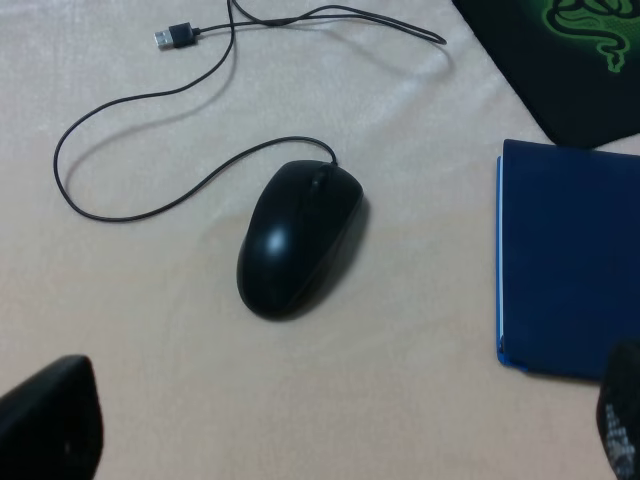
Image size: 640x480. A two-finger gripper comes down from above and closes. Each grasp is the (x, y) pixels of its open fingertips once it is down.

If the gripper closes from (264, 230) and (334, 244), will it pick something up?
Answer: No

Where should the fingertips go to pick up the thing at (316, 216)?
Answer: [[241, 218], [356, 260]]

